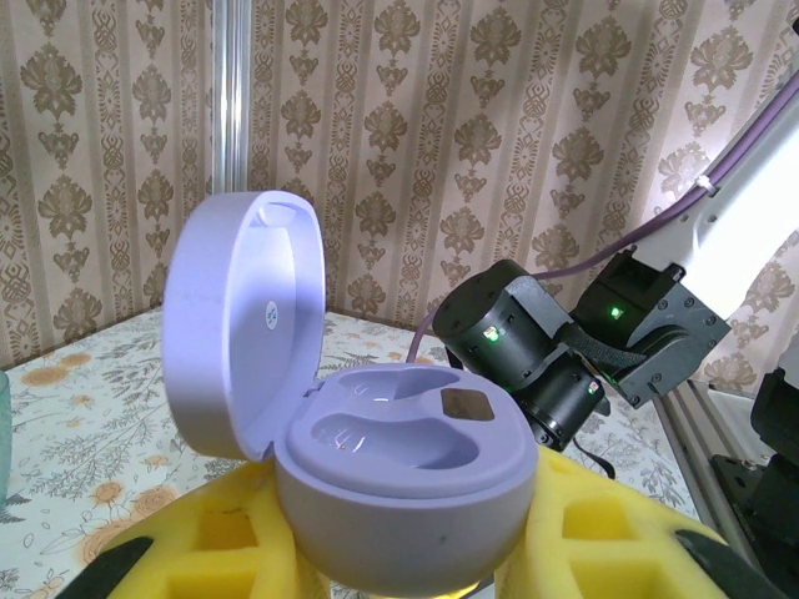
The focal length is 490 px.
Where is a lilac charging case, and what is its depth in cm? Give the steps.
Pixel: (383, 524)
Edges: (175, 254), (499, 564)
Span in the image = sqrt((499 - 175)^2 + (564 - 254)^2) = 448 px
Physical span ≈ 5.6 cm
Depth = focal length * physical span / span in the image = 490 * 5.6 / 448 = 6.1 cm
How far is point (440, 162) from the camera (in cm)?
72.5
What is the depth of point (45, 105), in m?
0.51
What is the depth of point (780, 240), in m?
0.30
